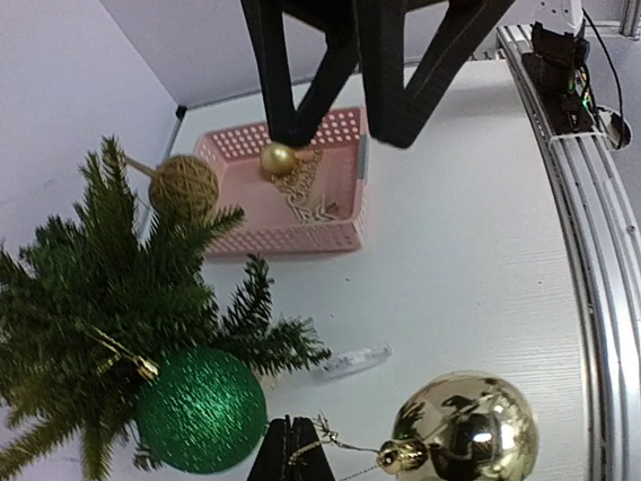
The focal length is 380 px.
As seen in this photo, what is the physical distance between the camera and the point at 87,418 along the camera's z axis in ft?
0.635

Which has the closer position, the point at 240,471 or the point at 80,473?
the point at 240,471

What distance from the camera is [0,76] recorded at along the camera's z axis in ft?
1.312

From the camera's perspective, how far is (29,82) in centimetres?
45.7

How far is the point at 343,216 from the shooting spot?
560 millimetres

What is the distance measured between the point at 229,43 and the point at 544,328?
746 millimetres

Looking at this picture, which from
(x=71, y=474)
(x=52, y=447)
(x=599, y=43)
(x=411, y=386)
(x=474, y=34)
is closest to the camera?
(x=474, y=34)

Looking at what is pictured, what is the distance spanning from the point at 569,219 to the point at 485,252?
13.5cm

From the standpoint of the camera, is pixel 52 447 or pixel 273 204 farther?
pixel 273 204

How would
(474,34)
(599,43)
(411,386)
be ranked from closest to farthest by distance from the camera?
(474,34) → (411,386) → (599,43)

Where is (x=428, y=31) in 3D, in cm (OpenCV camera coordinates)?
(21.5, -40.5, 65.3)

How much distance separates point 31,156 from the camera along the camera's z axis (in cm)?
47.0

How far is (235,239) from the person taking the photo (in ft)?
1.786

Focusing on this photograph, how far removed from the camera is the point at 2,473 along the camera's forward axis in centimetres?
15.3

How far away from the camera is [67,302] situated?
0.662 feet

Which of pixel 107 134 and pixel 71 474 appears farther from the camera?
pixel 107 134

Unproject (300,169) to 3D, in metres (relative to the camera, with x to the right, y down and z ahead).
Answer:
(-0.032, -0.117, 0.629)

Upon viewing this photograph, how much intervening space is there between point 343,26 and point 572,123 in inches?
20.58

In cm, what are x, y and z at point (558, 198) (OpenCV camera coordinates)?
(33.9, -5.9, 47.4)

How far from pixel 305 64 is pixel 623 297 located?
27.80 inches

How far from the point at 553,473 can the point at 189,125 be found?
2.964 ft

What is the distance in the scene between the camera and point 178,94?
2.708 feet

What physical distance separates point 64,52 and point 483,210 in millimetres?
739
